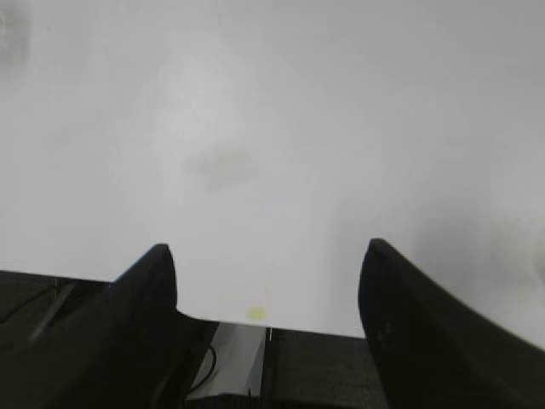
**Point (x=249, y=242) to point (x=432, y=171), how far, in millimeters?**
My estimate is 164 millimeters.

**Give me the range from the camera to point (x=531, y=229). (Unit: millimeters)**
Its depth is about 345 millimeters.

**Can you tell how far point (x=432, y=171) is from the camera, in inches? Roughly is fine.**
Approximately 14 inches.

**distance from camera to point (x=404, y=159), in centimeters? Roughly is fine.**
Approximately 35 centimeters.

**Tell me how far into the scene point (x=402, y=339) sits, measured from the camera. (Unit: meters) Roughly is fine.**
Around 0.09 meters.

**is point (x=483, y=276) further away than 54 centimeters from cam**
no

